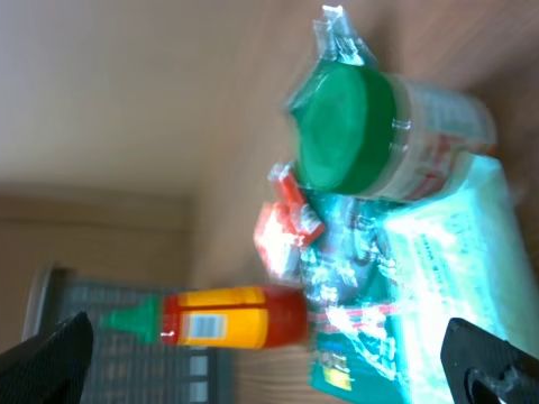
In standard image coordinates, where y grows downward, which of the printed barcode at (207,327) or the jar at (389,127) has the larger y value?
the printed barcode
Sweeping the printed barcode at (207,327) farther from the jar at (389,127): fingers go on which side of the printed barcode at (207,327), right or left, in the camera view?
right
Counting everything to the gripper's right as seen by the camera, is the jar at (389,127) one of the things counted?
yes
Using a heat-style depth colormap where near is light and far is dark, would the jar at (389,127) or the printed barcode at (207,327) be the lighter patch? Answer the jar at (389,127) or the printed barcode at (207,327).
the jar
When laying out callouts, which side of the printed barcode at (207,327), right or left, is farther from the gripper?
left
